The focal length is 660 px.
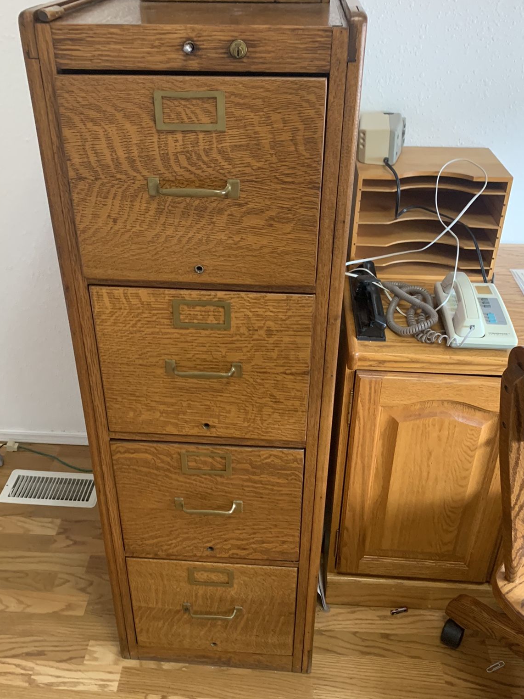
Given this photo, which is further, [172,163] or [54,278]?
[54,278]

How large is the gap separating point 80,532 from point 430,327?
3.66 ft

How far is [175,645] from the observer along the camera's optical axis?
4.72 ft

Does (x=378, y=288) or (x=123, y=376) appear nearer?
(x=123, y=376)

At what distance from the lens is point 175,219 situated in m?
0.96

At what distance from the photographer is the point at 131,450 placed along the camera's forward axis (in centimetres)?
117

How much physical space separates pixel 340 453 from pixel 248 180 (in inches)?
25.9

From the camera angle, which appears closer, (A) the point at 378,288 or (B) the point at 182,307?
(B) the point at 182,307

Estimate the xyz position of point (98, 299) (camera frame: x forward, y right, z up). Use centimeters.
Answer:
(103, -26, 8)

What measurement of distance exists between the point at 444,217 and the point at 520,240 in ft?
1.16

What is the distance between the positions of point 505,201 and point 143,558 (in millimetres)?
1027

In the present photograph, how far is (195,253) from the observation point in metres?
0.98

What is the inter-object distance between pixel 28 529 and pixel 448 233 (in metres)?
1.34

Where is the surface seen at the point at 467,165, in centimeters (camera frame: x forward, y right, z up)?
(142, 44, 39)

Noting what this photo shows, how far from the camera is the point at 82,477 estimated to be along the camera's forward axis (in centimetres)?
196

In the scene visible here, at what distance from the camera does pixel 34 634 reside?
4.99ft

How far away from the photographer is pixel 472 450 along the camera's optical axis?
52.3 inches

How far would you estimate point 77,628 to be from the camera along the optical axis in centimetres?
154

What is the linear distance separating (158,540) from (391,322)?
63 centimetres

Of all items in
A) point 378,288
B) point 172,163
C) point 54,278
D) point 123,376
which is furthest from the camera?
point 54,278

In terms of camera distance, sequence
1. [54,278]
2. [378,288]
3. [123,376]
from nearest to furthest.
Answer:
1. [123,376]
2. [378,288]
3. [54,278]

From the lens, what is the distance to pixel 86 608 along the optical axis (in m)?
1.58

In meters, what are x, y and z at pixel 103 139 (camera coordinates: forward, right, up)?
(0.91, -0.22, 0.29)
